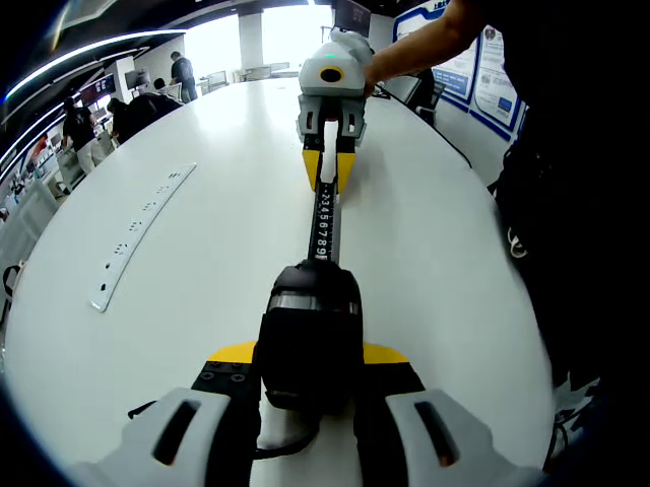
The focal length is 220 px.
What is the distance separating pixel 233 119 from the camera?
511 millimetres

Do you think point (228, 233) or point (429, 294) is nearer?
point (429, 294)

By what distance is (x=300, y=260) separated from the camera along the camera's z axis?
0.201 meters

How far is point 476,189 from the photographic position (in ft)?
1.041

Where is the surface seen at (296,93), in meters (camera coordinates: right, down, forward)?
(-0.100, -0.669, 0.763)

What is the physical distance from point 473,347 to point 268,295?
0.197 m

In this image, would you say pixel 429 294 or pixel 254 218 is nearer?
pixel 429 294

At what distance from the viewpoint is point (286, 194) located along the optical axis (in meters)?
0.267

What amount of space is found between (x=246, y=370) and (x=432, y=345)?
149 millimetres

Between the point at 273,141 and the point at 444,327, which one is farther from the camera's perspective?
the point at 273,141

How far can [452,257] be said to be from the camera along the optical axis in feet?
0.690

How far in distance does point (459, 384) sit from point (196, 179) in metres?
0.424

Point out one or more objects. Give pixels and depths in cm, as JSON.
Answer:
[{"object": "white power strip", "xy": [137, 238], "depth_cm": 20.8}, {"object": "black tape measure case", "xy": [310, 334], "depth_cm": 7.9}]

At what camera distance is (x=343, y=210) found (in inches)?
9.84

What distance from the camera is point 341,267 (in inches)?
7.82

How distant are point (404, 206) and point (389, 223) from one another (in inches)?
1.81

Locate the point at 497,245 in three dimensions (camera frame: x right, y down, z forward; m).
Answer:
(0.254, -0.002, 0.227)

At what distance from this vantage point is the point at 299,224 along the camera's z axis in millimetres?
232
